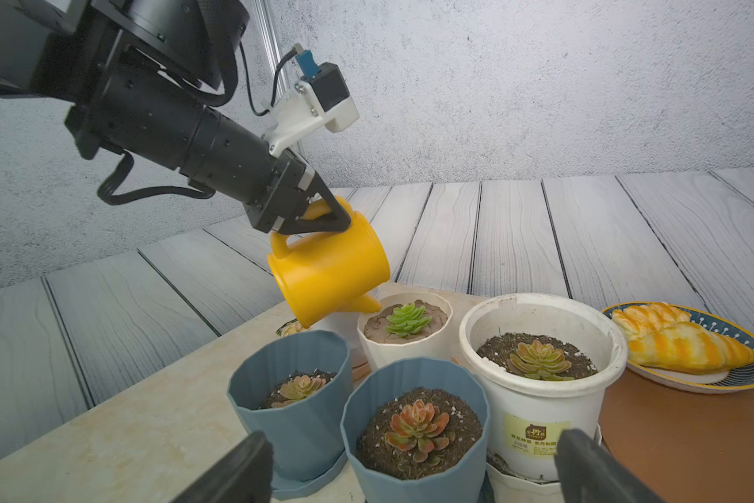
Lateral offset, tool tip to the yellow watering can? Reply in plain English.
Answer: I'd say 0.102 m to the left.
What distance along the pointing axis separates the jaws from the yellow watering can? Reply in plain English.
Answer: 0.230 m from the fingertips.
